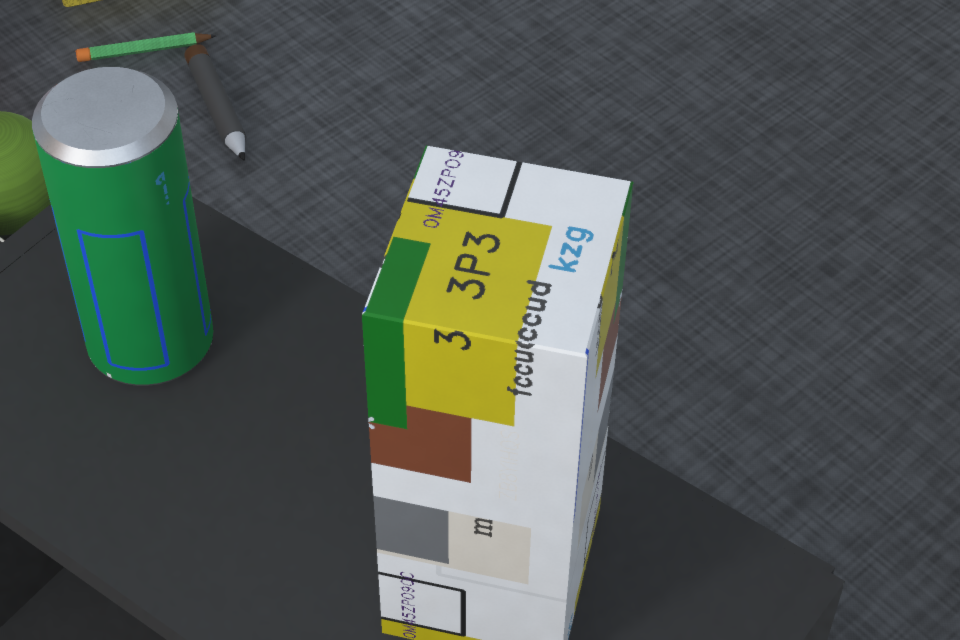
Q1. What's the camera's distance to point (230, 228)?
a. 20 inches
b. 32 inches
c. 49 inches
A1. b

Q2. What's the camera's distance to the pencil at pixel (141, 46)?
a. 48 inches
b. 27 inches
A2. a

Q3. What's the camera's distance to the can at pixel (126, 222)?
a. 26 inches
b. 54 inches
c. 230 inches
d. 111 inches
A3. a

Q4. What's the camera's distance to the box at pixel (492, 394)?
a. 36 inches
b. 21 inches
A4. b

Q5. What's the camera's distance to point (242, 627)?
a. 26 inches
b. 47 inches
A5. a

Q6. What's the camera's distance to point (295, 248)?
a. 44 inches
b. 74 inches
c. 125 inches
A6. a

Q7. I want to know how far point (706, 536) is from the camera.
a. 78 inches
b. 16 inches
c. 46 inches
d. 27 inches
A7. d

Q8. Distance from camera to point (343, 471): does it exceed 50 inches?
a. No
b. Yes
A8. a

